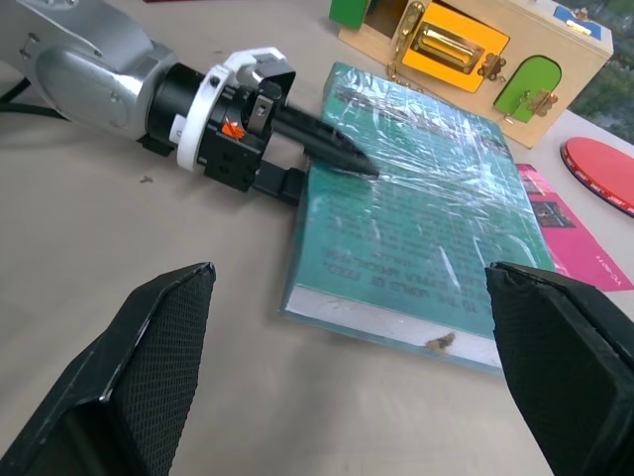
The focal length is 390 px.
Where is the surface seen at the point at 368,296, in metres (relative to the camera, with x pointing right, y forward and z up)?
(0.026, 0.183, -0.027)

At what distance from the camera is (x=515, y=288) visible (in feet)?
0.28

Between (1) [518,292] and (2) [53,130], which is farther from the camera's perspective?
(2) [53,130]

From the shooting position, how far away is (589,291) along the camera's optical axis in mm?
73

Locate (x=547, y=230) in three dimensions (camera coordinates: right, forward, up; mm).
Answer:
(191, 313, 6)

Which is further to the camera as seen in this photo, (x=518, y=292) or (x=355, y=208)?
(x=355, y=208)

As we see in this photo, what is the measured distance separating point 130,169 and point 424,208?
0.19m

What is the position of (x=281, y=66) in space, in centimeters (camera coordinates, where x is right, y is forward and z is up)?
(-2.0, 25.0, 11.0)

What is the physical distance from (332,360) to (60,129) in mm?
224

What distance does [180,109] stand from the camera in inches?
8.08

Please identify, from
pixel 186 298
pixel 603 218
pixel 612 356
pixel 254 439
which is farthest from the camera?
pixel 603 218

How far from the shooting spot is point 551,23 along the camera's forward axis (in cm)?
37.1

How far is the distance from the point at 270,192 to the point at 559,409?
19.6 cm

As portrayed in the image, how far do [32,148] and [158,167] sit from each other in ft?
0.24

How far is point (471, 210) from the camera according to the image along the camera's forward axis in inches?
9.42

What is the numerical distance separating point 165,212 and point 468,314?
0.18m

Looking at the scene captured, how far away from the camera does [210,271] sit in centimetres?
10.0

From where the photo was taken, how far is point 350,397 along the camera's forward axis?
0.20 metres

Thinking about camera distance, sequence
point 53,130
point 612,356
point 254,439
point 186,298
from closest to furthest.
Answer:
1. point 612,356
2. point 186,298
3. point 254,439
4. point 53,130

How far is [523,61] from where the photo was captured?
1.297ft

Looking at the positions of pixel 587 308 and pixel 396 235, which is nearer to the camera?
pixel 587 308

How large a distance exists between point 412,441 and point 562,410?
13.9cm

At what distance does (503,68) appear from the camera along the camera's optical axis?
0.41 meters
